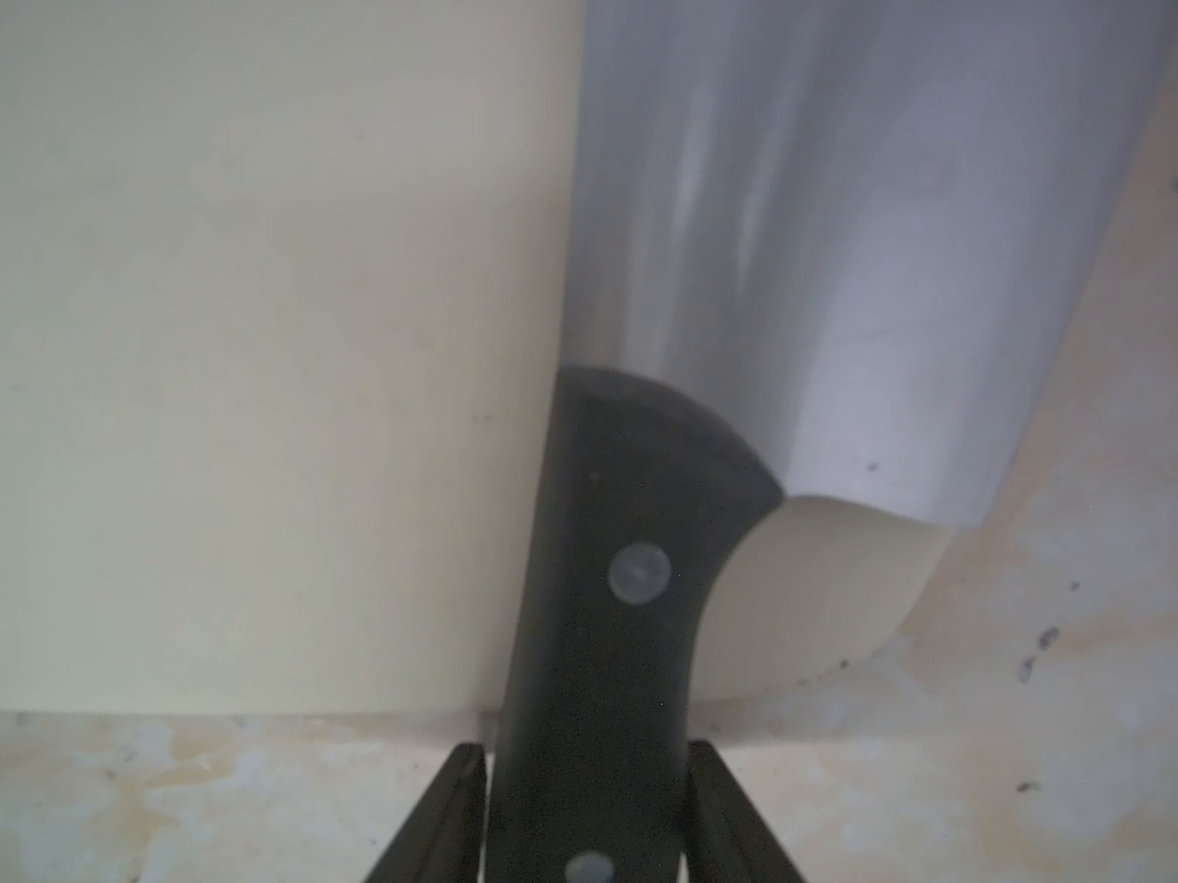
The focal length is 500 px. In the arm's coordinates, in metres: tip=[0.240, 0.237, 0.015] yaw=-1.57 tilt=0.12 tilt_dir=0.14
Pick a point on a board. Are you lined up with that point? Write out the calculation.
Board: pixel (226, 343)
Where the gripper would land: (584, 735)
Gap right in the image ≈ -0.049 m
Gap up in the image ≈ 0.070 m
Image right, in the arm's axes = (cos(yaw), sin(yaw)) = (cos(-1.57), sin(-1.57)) = (0.001, -1.000)
Image up, in the arm's axes = (-sin(yaw), cos(yaw)) = (1.000, 0.001)
Move = gap right × image right + gap up × image up = -0.049 × (0.001, -1.000) + 0.070 × (1.000, 0.001) = (0.070, 0.049) m
Target = tip + move = (0.240, 0.237) + (0.070, 0.049) = (0.310, 0.286) m
Length of the move = √(0.070² + 0.049²) = 0.085 m
Lined up (within 0.02 m)? 0.085 ≥ 0.02, so no
